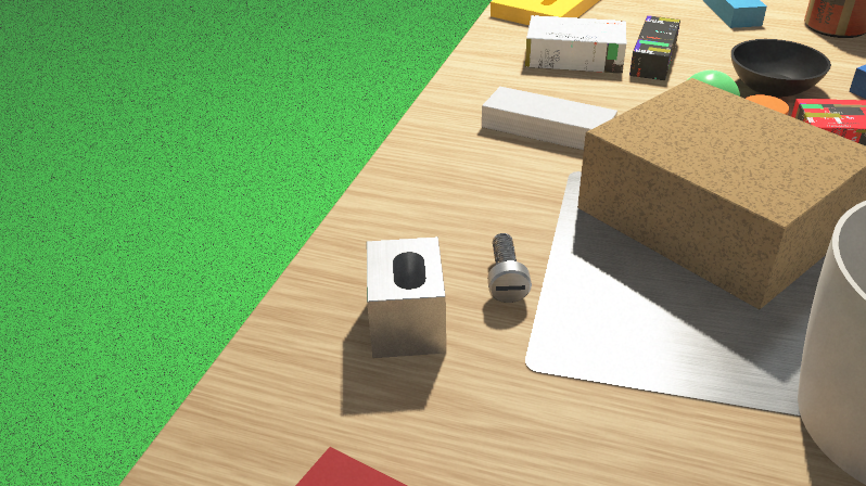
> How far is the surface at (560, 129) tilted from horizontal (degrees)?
90°
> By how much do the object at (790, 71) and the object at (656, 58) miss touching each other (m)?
0.060 meters
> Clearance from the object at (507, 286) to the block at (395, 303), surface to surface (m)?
0.034 meters
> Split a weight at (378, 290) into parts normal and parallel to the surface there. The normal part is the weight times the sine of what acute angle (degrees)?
90°
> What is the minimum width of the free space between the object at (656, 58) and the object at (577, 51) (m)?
0.008 meters
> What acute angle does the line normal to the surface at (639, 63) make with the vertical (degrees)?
90°
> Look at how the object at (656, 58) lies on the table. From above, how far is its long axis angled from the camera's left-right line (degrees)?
70°
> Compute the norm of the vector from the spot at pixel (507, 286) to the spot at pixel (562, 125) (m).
0.226 meters
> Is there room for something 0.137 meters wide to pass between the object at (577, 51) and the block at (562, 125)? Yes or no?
No
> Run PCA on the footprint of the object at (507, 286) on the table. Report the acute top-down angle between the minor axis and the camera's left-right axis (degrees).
1°
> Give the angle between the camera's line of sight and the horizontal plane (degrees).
37°
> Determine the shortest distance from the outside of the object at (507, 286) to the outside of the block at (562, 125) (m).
0.174 meters
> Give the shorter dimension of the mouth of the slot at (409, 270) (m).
0.021 meters
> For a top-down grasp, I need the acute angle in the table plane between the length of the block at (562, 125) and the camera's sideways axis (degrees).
26°
